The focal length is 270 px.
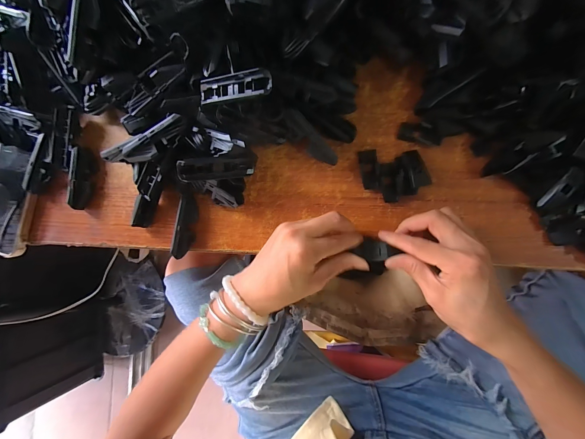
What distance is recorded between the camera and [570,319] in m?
0.329

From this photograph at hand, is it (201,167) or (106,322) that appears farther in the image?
(106,322)

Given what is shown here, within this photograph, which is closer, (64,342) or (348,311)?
(348,311)

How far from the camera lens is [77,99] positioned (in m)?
0.304

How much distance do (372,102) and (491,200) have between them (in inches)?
6.18

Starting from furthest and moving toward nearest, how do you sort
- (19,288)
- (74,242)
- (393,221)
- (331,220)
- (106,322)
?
(106,322) → (19,288) → (74,242) → (393,221) → (331,220)

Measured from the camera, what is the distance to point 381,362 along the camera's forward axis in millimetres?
545

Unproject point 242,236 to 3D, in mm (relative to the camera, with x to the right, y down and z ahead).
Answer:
(-56, 19, 303)

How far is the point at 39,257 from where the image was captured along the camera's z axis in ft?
2.587

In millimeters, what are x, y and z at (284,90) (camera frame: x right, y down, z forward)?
(-8, -124, 260)

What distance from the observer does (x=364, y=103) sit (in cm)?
29.1

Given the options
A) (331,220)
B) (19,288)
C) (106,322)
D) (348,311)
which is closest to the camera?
(331,220)

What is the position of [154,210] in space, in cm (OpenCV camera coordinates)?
(-16.0, -1.0, 31.4)

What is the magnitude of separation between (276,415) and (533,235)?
384 mm

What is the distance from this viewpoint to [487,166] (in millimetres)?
261

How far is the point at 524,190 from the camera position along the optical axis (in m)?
0.264

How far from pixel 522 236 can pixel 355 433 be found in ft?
1.013

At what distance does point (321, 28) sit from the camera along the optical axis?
22.5cm

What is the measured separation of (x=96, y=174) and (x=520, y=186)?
1.515 ft

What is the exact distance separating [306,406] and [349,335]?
164mm

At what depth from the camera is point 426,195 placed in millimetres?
279

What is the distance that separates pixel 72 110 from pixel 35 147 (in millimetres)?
63

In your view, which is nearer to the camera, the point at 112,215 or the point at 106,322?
the point at 112,215
